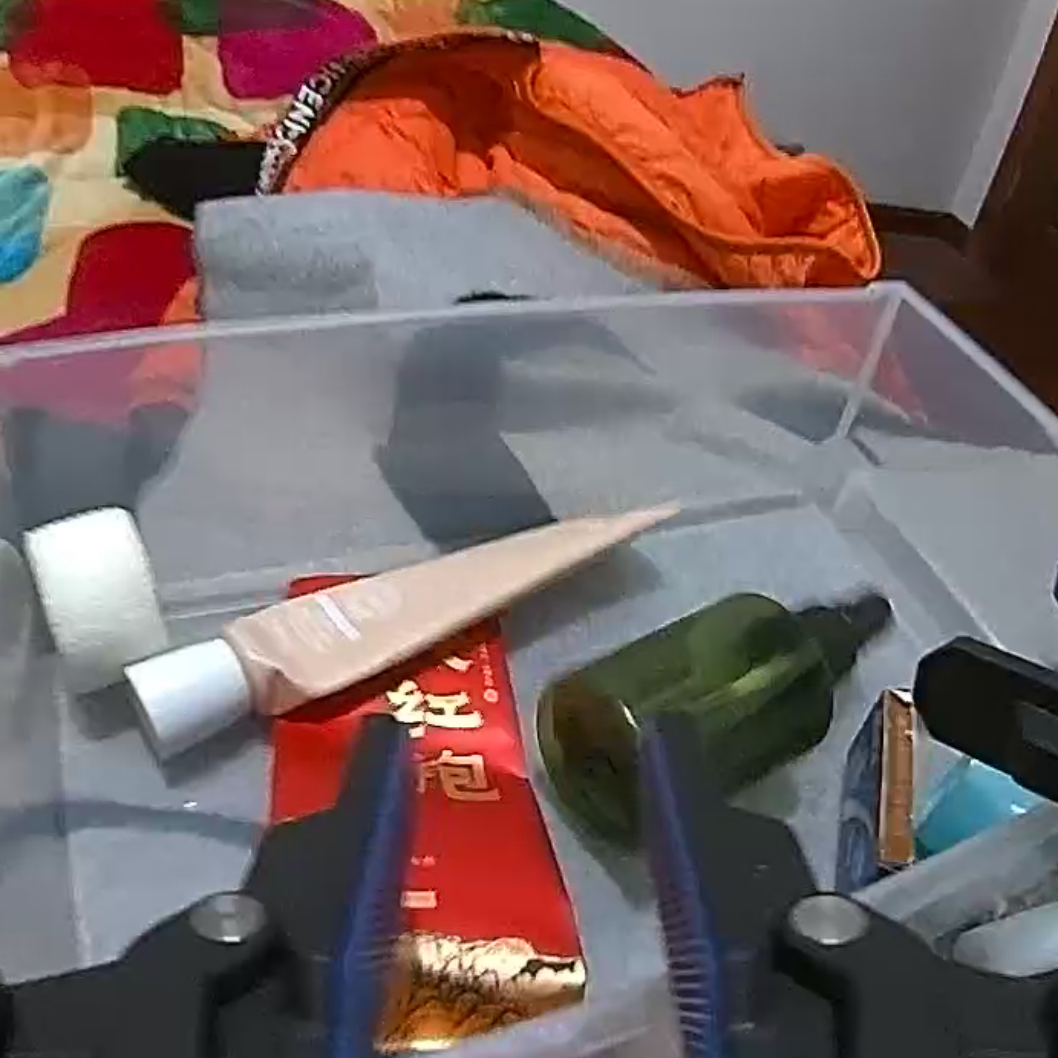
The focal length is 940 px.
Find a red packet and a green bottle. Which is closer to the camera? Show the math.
Red packet: pixel (495, 948), depth ~ 14.6 cm
Green bottle: pixel (749, 672), depth ~ 19.3 cm
Compare the depths: 14.6 < 19.3
Answer: red packet
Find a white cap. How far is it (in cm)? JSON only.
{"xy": [189, 692], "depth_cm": 18.7}
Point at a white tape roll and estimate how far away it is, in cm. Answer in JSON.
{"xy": [94, 574], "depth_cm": 18.3}
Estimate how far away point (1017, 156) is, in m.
2.10
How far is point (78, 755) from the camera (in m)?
0.19
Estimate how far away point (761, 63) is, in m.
1.88
